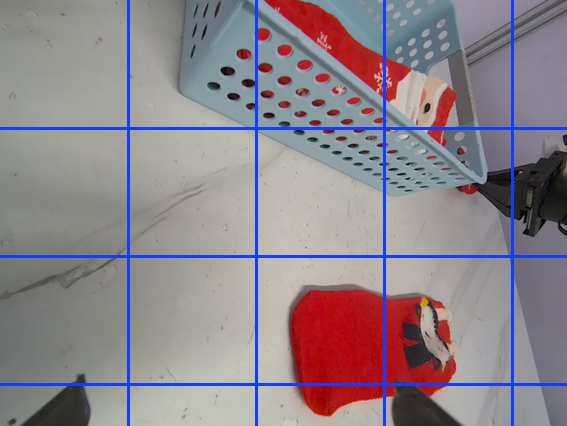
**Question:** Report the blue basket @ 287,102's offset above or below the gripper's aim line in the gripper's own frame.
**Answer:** I'd say 67mm up.

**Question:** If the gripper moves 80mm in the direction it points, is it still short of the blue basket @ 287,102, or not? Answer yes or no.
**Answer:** yes

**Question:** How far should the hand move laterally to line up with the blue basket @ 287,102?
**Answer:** 28mm right.

